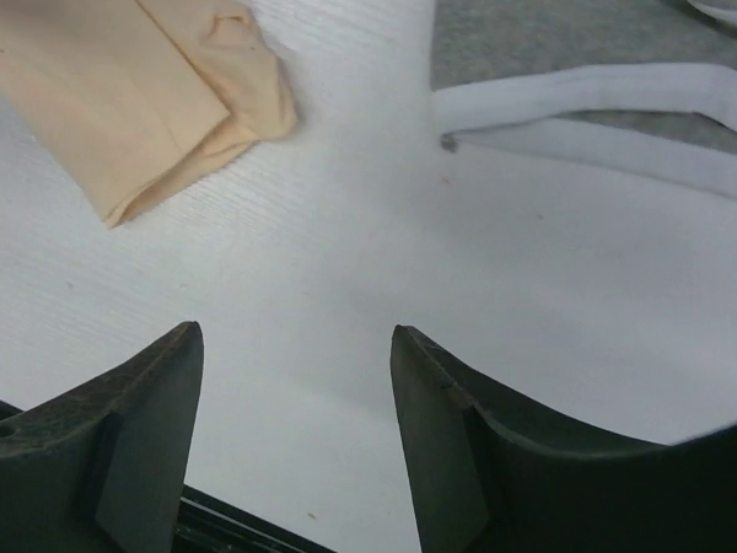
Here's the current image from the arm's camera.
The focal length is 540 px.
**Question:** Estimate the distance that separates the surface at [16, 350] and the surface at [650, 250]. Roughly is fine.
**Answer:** 34 centimetres

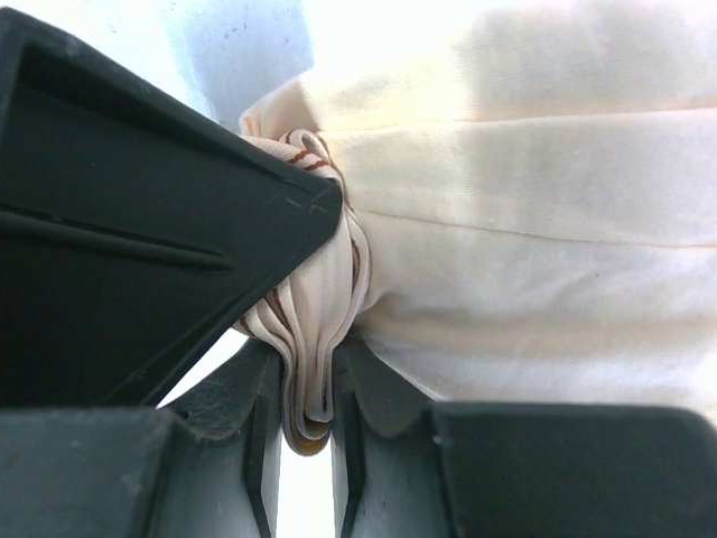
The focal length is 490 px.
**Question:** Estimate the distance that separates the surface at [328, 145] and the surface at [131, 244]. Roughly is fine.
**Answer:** 5 centimetres

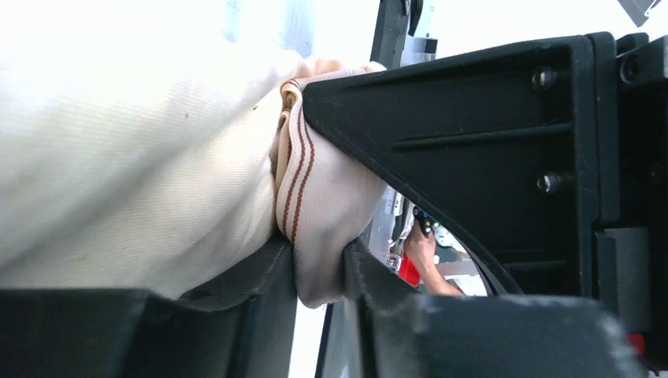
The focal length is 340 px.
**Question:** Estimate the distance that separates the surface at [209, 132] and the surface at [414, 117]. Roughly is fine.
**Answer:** 6 centimetres

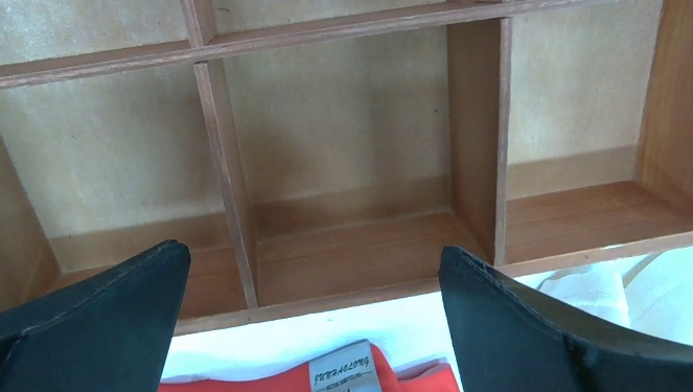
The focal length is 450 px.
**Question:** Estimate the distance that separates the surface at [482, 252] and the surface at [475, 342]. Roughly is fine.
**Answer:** 6 centimetres

